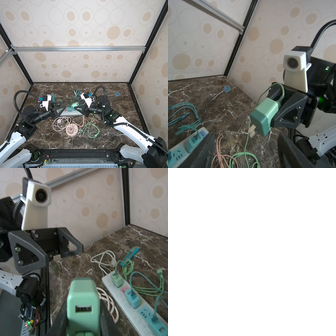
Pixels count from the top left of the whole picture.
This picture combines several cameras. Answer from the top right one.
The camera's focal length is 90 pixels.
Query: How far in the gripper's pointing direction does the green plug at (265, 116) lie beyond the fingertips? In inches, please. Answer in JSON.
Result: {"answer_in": 1.6}
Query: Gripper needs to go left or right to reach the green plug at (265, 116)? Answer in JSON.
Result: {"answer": "right"}
